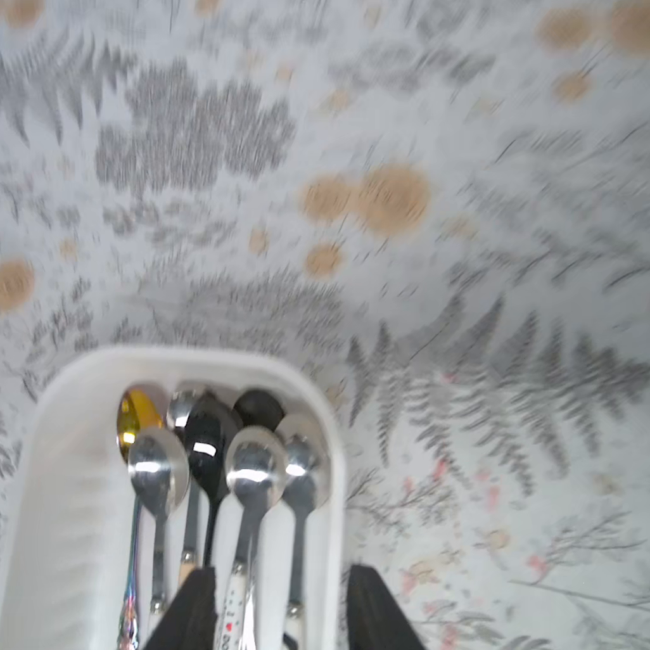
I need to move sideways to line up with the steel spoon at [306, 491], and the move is 12 mm right.
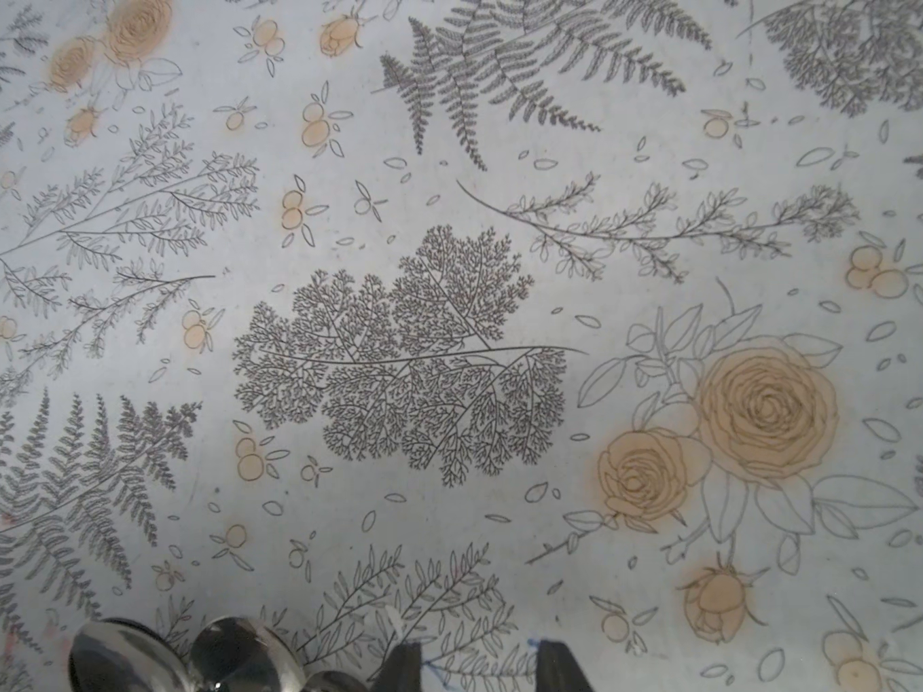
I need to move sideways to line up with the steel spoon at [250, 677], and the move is 72 mm left.
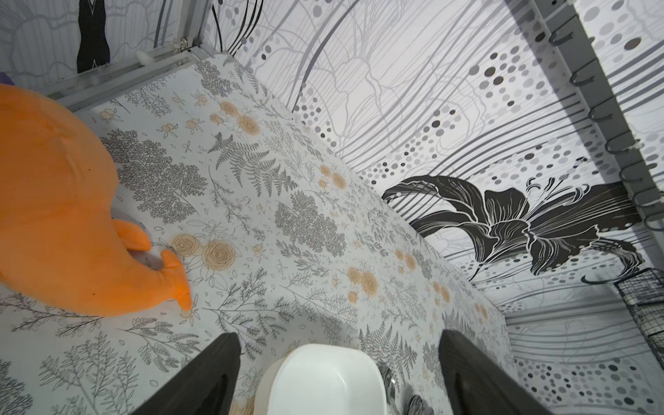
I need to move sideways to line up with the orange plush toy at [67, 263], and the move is 209 mm left.
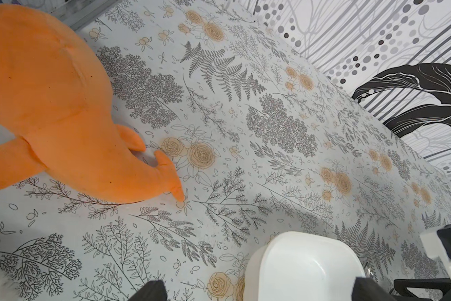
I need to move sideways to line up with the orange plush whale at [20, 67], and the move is 189 mm left.
